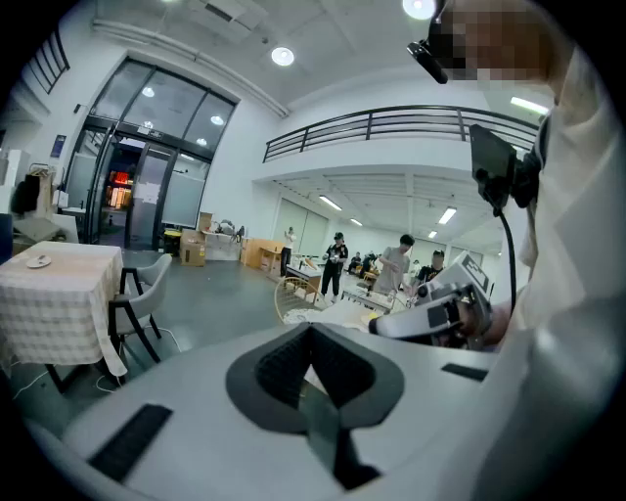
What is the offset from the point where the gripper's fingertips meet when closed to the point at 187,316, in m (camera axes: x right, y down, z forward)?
(-1.353, 0.682, 1.146)

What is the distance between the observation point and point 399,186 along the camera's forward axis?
265.0cm

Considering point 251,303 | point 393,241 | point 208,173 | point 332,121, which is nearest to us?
point 251,303

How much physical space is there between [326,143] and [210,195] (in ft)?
9.985

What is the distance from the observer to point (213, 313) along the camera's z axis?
4.921 feet

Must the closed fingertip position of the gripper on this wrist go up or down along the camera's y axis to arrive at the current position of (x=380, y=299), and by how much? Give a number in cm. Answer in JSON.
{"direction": "down", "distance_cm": 63.4}

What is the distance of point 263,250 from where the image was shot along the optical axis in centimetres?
457.5

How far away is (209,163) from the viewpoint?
3123 mm

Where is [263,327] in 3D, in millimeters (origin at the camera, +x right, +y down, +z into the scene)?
(-551, 924, 1589)

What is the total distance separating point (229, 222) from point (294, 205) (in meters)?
2.851

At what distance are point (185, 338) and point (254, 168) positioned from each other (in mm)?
4358

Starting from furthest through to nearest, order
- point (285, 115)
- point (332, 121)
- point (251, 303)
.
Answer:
point (285, 115)
point (332, 121)
point (251, 303)

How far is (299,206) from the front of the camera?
5.780 m

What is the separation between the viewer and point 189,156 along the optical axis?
2686 millimetres

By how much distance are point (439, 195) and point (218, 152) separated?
5.238m

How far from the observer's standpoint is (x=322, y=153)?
98.55 inches

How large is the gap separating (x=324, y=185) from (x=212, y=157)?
307.4 cm

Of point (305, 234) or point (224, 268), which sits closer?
point (224, 268)

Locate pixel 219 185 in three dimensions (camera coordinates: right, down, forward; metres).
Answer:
(-2.358, -1.677, 3.316)

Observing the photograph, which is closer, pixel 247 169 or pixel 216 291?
pixel 216 291

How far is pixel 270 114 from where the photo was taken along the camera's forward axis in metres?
3.651

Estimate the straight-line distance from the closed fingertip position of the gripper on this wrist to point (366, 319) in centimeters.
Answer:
93.5

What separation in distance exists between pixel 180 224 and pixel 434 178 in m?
5.482

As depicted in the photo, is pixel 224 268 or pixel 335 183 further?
pixel 335 183

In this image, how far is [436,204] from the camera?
2.714 meters

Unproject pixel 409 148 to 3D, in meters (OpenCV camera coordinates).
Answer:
(1.386, -1.420, 1.588)

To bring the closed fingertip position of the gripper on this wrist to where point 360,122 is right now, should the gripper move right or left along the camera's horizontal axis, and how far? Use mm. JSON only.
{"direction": "right", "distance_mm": 949}
